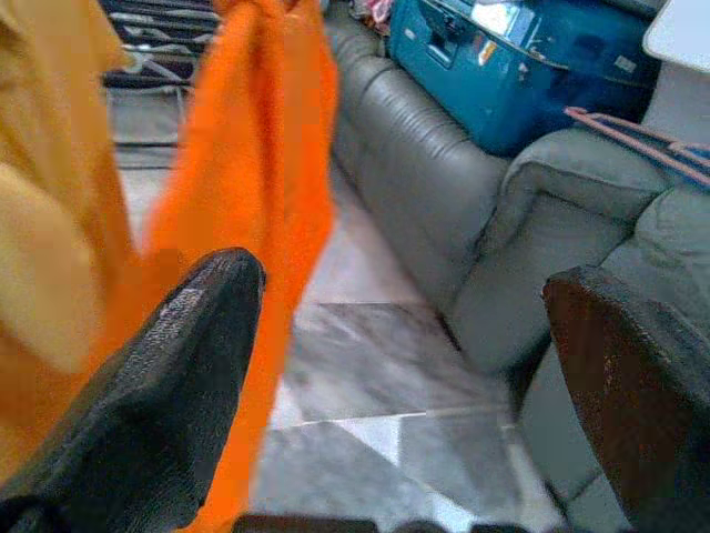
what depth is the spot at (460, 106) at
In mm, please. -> Approx. 988mm
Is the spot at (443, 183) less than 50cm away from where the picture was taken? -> No
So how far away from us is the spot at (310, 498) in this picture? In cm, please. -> Approx. 77.9cm
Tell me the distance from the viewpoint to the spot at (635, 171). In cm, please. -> Approx. 71.1cm
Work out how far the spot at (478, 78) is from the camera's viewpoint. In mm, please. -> Approx. 919mm
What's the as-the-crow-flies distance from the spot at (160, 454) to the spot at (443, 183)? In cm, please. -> Approx. 94.9cm
